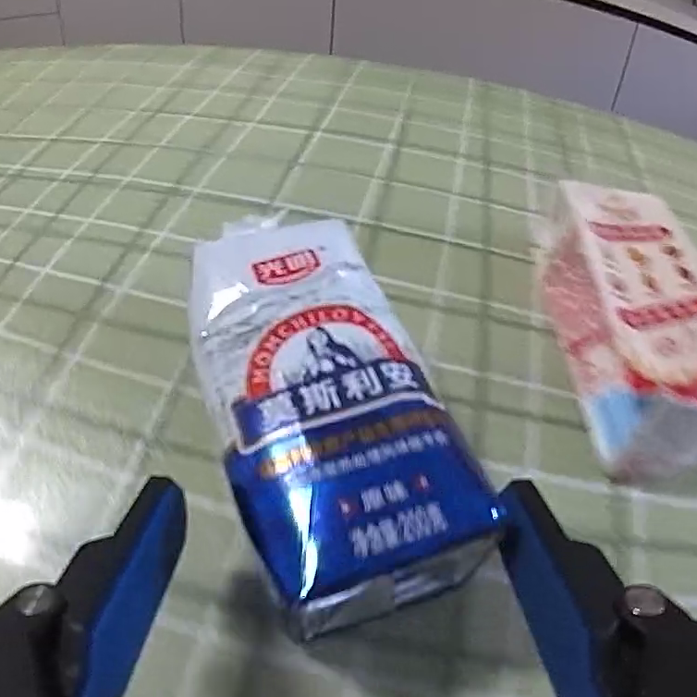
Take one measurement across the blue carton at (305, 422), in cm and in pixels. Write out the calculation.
Real size ≈ 4.7 cm
Opposite edges: (223, 460), (424, 369)
Size in pixels = sqrt((424 - 223)^2 + (460 - 369)^2) = 221 px
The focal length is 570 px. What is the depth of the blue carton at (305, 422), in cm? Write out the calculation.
Depth = focal length * real size / size in pixels = 570 * 4.7 / 221 = 12.1 cm
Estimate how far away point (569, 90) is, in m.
1.28
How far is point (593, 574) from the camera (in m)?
0.08
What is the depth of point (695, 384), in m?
0.14
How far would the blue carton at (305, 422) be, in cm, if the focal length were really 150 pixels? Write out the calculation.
Depth = focal length * real size / size in pixels = 150 * 4.7 / 221 = 3.2 cm
